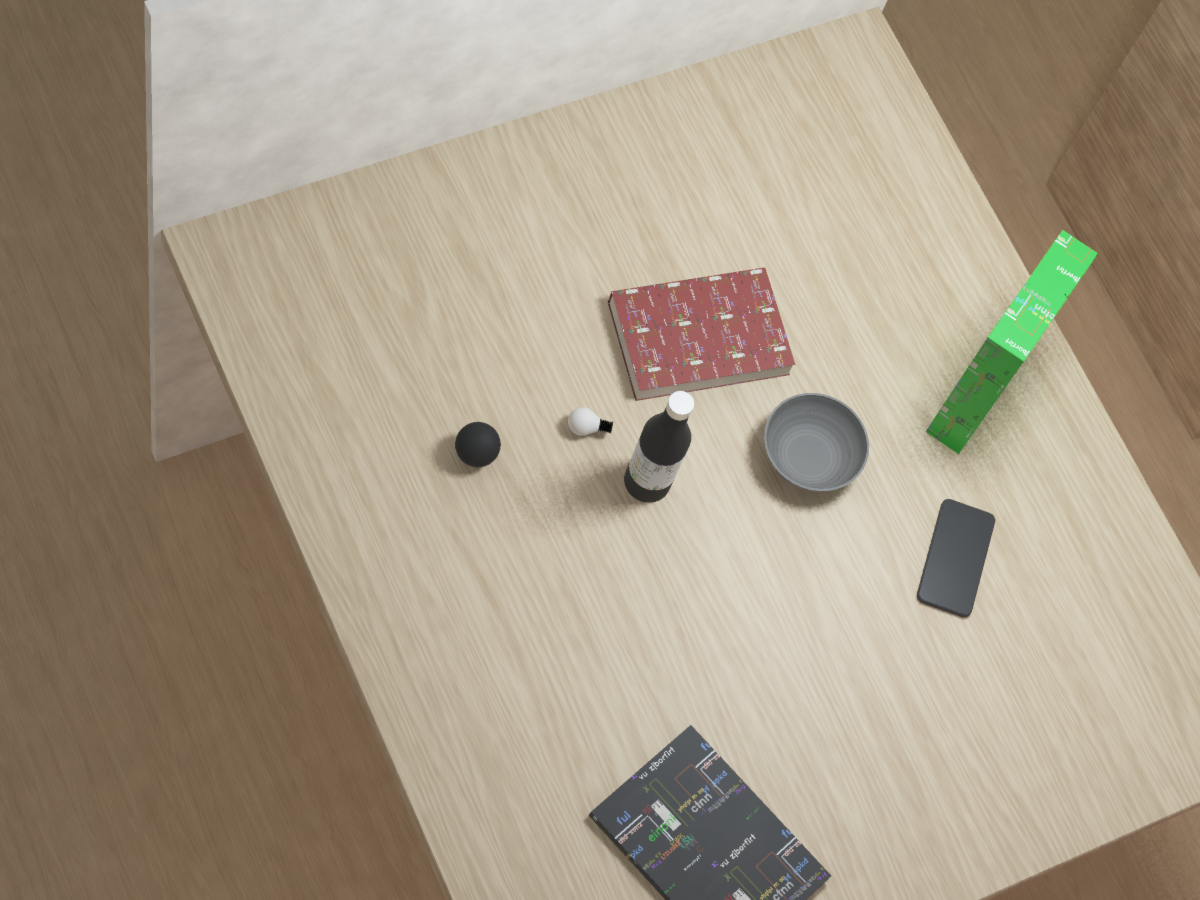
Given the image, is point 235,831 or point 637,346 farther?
point 235,831

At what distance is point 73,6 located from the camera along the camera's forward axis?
4.121 m

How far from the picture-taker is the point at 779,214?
3.317 metres

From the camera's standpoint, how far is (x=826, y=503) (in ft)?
10.344

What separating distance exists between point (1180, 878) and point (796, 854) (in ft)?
3.575

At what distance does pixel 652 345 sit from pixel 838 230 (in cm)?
33.4

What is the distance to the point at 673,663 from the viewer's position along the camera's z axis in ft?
9.946

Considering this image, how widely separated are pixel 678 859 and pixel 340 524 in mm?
577

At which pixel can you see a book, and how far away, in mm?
(700, 333), 3189 mm

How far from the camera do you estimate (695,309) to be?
320.2 cm

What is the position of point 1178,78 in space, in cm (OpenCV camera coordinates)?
(88.4, -56.8, 380.3)

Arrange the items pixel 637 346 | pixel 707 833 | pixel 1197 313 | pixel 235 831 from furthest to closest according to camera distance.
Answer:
pixel 1197 313 > pixel 235 831 > pixel 637 346 > pixel 707 833

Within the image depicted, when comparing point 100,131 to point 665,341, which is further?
point 100,131

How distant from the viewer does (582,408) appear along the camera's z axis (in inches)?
122.78

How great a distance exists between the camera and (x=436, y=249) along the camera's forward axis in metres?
3.215

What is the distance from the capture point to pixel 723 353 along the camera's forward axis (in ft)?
10.440

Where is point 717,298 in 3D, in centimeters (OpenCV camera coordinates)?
(15.2, -19.6, 321.4)

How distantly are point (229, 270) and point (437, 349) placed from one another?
0.282 m

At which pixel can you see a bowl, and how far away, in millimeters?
(816, 442), 3181 millimeters
